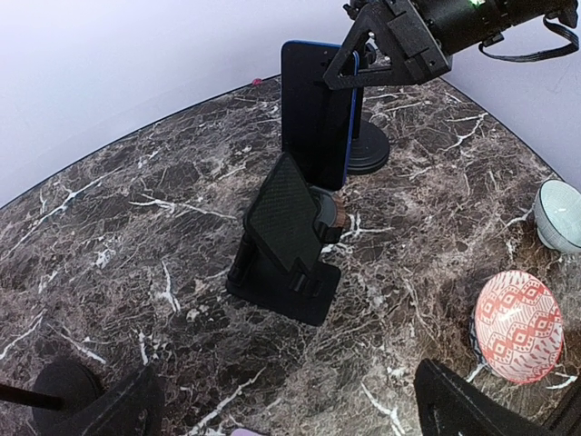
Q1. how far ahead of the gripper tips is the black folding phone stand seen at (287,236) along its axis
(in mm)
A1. 134

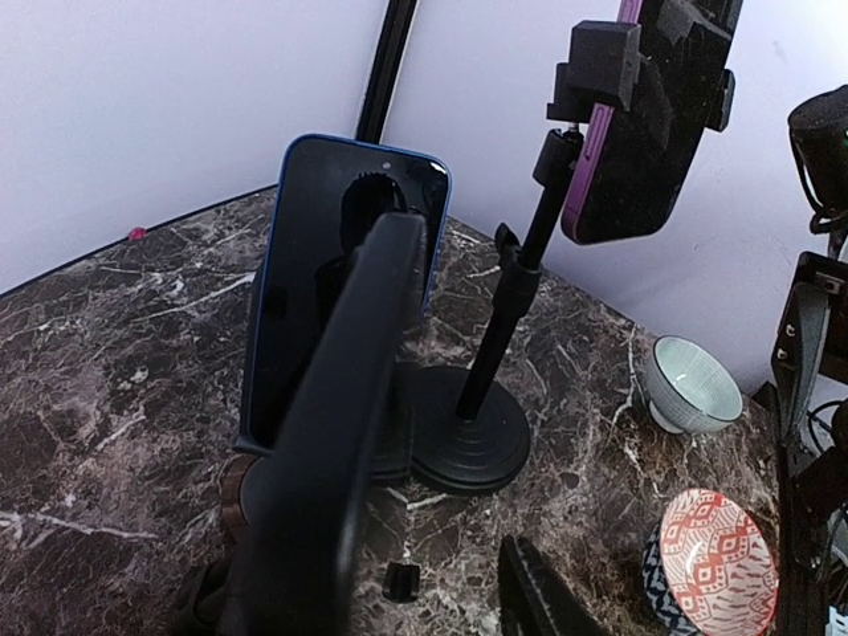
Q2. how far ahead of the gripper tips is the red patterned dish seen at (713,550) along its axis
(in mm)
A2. 108

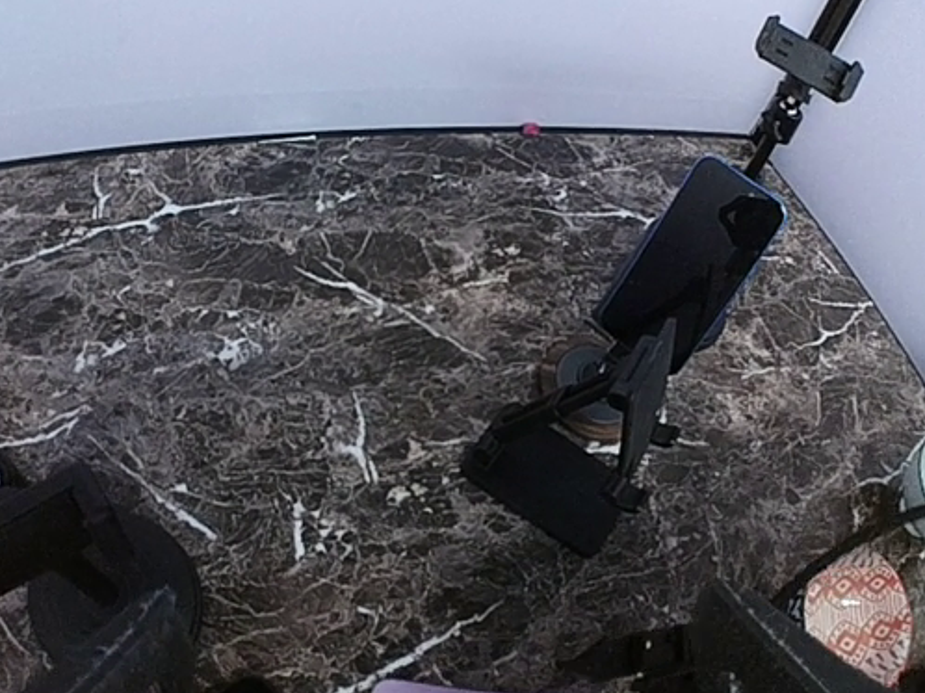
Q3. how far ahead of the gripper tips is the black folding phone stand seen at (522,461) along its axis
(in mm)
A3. 286

